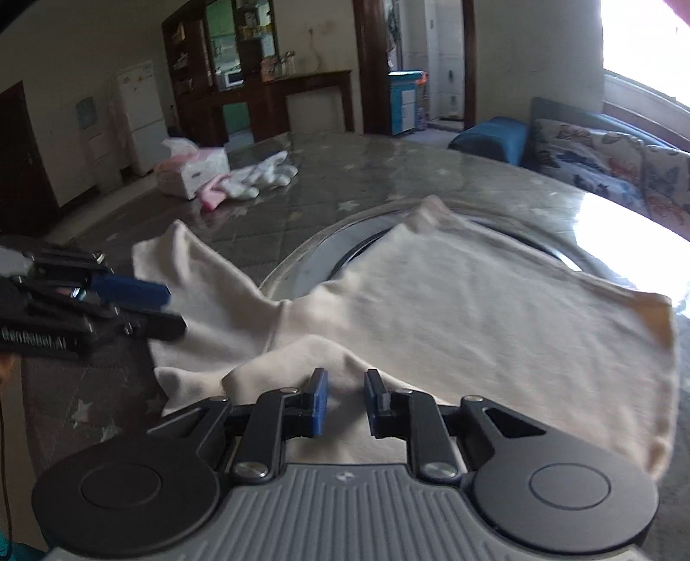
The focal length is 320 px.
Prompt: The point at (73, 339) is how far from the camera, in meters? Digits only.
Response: 0.110

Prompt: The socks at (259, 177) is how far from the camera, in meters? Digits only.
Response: 0.419

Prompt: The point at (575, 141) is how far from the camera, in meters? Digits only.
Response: 1.125

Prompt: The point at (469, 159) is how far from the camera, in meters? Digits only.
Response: 0.470

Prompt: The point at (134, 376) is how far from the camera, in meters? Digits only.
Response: 0.195

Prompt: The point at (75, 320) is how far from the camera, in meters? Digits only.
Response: 0.111

